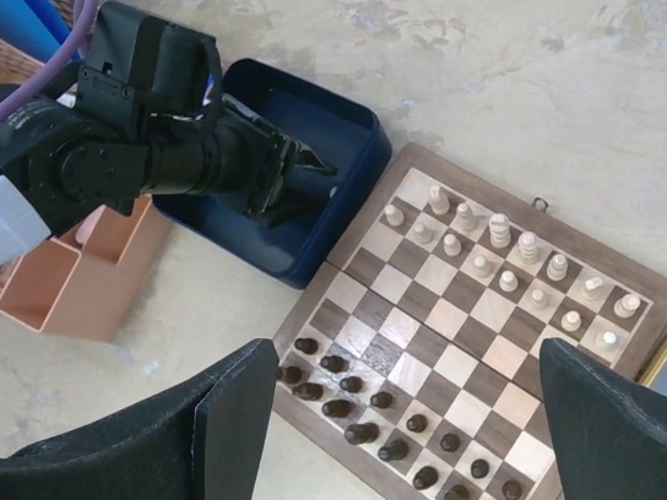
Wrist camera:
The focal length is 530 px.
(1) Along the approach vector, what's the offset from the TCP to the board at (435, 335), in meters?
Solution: ~0.188 m.
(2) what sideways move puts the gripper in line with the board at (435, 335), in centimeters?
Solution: Right by 2.3 cm.
